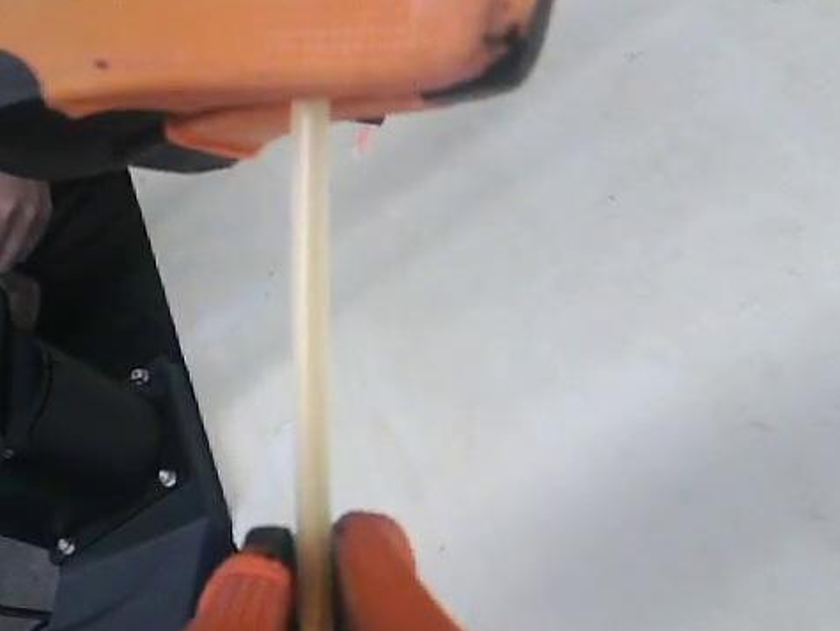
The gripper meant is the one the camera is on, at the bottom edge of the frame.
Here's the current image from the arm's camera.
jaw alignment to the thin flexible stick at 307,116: left 0.2 centimeters / up 6.4 centimeters
